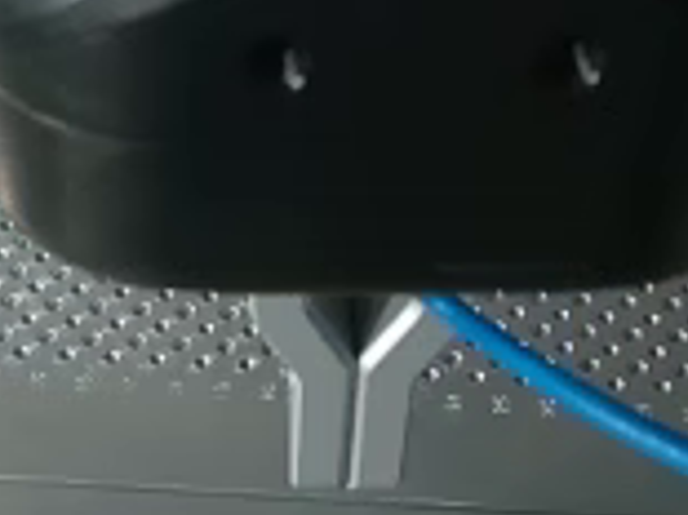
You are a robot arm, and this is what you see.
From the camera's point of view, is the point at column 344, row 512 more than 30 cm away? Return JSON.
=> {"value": true}
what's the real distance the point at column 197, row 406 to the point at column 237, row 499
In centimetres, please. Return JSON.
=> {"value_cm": 5.2}
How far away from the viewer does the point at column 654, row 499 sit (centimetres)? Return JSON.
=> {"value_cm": 54.8}
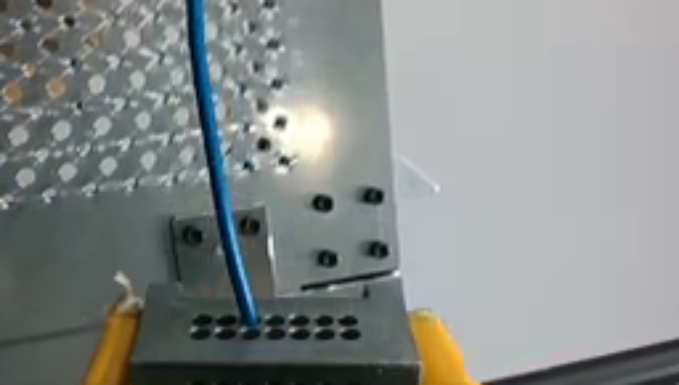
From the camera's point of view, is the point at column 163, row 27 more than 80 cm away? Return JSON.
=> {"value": false}
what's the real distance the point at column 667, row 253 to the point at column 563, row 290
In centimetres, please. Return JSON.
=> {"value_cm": 7.9}
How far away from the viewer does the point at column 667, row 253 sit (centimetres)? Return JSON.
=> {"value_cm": 55.4}
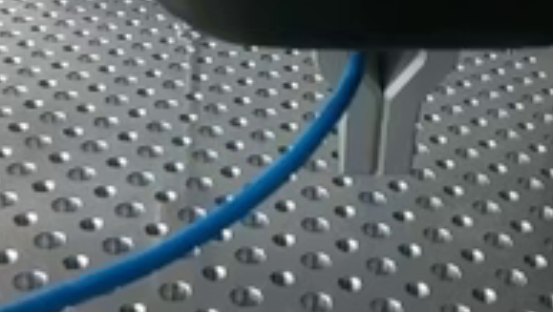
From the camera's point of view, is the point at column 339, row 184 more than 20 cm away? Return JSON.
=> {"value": true}
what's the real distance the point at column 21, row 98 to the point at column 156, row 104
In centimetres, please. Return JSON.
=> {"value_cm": 5.2}
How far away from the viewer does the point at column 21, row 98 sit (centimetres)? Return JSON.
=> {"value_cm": 34.5}
